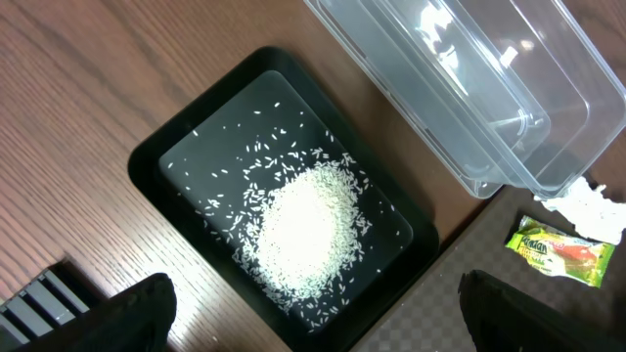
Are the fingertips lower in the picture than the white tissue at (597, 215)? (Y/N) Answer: Y.
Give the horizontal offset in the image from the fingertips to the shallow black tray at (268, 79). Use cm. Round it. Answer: For the shallow black tray at (268, 79): 5 cm left.
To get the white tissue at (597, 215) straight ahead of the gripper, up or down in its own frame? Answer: In gripper coordinates, the vertical direction toward the white tissue at (597, 215) is down.
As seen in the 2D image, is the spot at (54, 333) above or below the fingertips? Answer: The spot at (54, 333) appears below the fingertips in the 2D image.
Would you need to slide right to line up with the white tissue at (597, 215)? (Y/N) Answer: Y
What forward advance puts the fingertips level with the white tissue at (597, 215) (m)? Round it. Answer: I'd say 0.25 m.
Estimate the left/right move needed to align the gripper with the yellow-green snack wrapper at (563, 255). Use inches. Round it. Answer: Roughly 12 in right for the yellow-green snack wrapper at (563, 255).
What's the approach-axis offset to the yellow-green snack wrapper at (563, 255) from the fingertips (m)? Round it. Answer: It's 0.23 m.
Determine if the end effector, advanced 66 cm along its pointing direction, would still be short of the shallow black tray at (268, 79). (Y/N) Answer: N
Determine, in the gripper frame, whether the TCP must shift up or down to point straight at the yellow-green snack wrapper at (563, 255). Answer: To aim directly at the yellow-green snack wrapper at (563, 255), the end effector must shift, in its own frame, down.
